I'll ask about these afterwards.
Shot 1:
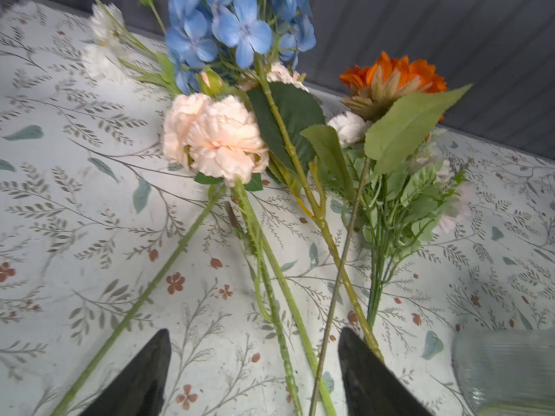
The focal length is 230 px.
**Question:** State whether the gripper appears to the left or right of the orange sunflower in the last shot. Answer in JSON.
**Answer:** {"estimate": "left"}

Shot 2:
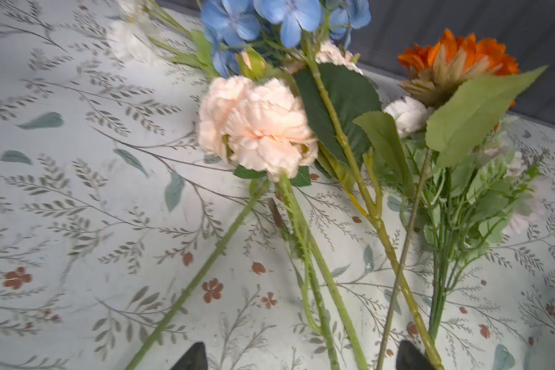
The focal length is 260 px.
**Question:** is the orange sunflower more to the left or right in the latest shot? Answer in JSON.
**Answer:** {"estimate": "right"}

